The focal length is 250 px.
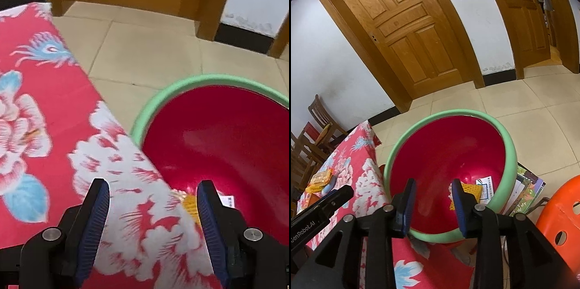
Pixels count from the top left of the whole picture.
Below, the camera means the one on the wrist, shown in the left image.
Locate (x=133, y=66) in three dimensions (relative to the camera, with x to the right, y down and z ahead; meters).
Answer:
(-0.050, -0.346, 1.096)

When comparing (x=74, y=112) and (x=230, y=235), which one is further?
(x=74, y=112)

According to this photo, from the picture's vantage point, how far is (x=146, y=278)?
0.482 ft

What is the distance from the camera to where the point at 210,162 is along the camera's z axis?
422mm

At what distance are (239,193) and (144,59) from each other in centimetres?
86.2

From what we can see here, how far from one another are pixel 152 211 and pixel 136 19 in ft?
4.53

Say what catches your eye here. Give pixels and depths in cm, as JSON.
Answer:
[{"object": "red floral tablecloth", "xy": [4, 126], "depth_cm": 19.5}]

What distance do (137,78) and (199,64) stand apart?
33.4cm

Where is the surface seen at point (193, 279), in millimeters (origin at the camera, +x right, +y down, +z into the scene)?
(31, 90, 149)

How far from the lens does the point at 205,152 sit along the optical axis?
400mm

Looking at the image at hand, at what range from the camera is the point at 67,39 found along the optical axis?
1.16m

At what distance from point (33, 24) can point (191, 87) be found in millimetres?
224

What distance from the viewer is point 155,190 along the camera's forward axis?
0.18 m

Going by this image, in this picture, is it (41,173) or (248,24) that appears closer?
(41,173)

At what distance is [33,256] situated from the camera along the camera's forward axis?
0.223 feet

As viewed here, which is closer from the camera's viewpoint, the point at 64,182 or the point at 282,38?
the point at 64,182

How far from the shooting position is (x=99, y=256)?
5.96 inches

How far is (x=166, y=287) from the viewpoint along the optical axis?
14.4 centimetres
